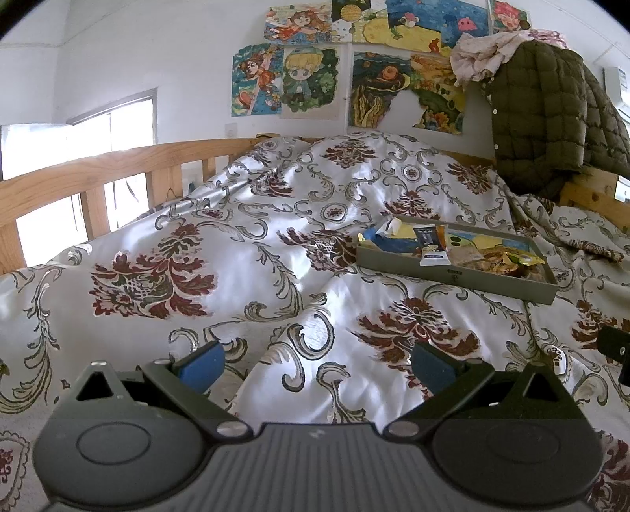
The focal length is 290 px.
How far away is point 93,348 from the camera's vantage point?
0.624 ft

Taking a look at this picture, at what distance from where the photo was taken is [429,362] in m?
0.111

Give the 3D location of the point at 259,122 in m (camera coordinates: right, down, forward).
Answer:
(-0.279, -0.710, 1.227)

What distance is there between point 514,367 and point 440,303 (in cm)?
14.6

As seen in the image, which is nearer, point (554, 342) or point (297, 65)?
point (554, 342)

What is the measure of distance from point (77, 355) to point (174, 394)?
0.667 ft

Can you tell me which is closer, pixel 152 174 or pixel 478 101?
pixel 152 174

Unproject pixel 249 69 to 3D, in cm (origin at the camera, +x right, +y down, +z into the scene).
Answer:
(-33.3, -97.0, 111.4)

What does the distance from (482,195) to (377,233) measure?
0.431 meters

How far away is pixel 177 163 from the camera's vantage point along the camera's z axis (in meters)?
0.600

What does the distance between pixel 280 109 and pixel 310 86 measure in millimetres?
178

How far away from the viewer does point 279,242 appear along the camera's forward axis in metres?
0.475

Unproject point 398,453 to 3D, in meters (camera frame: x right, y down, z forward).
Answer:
(0.017, 0.037, 0.051)

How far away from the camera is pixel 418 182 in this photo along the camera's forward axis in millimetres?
774

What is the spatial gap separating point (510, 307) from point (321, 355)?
1.019 feet

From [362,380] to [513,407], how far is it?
0.628 ft

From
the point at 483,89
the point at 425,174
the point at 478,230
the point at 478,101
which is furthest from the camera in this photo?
the point at 478,101

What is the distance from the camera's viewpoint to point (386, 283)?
418 mm

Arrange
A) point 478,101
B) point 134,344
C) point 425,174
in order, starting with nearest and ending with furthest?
point 134,344 < point 425,174 < point 478,101

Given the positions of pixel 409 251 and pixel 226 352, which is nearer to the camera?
pixel 226 352

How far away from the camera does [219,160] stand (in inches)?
32.46

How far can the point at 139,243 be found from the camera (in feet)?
1.151

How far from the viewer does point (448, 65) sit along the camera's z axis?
0.981 m
